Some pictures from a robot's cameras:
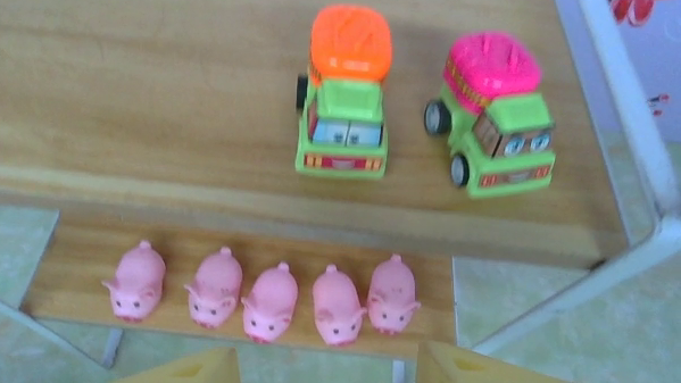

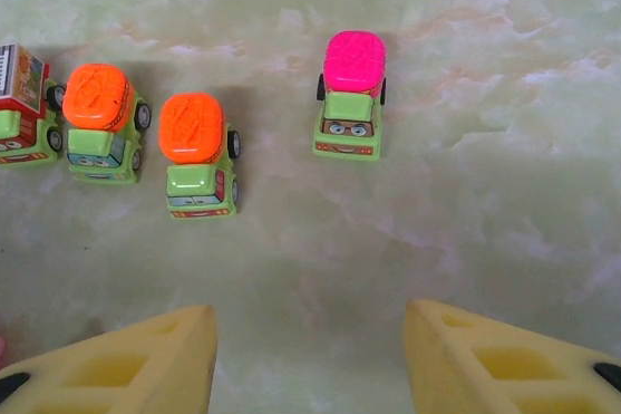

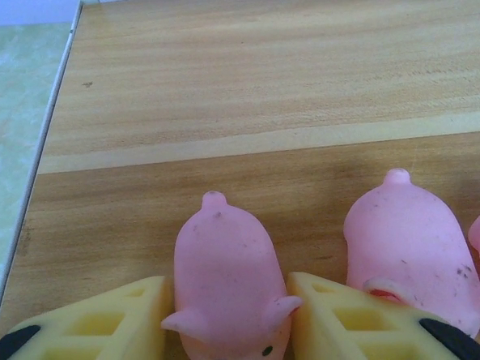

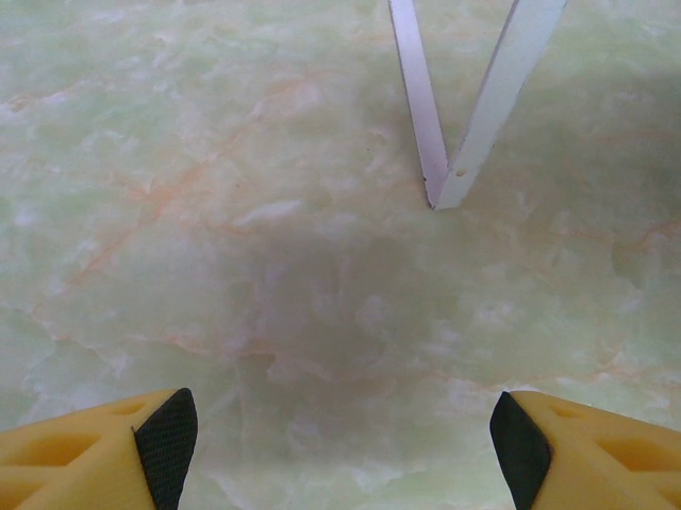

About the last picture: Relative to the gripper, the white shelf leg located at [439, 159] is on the right.
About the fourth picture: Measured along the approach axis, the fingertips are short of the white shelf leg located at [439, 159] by 12cm.
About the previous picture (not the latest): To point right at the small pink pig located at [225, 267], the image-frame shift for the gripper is up.
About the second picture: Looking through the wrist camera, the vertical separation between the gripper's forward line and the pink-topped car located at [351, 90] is 2cm up.
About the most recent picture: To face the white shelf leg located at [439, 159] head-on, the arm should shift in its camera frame up.
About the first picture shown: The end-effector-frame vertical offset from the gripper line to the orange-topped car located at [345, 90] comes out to 4cm up.
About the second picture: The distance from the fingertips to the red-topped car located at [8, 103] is 17cm.
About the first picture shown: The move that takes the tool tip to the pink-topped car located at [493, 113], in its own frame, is 5cm right, 4cm up and 6cm forward.
